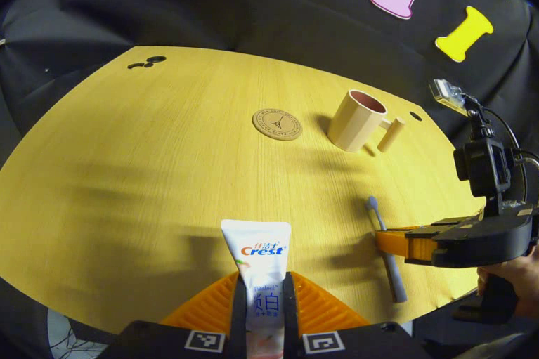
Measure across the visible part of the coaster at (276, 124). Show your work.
Real span ≈ 9.2 cm
Opposite edges: (252, 119), (302, 130)
Apparent span = √((302 − 252)² + (130 − 119)²) = 51 px
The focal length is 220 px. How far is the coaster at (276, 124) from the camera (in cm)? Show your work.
Depth = focal length × real span / apparent span = 220 × 9.2 / 51 = 39.7 cm
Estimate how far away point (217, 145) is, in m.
0.318
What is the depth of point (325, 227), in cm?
27.3
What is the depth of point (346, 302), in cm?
21.0
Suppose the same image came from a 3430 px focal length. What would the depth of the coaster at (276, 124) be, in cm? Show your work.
Depth = focal length × real span / apparent span = 3430 × 9.2 / 51 = 618.7 cm
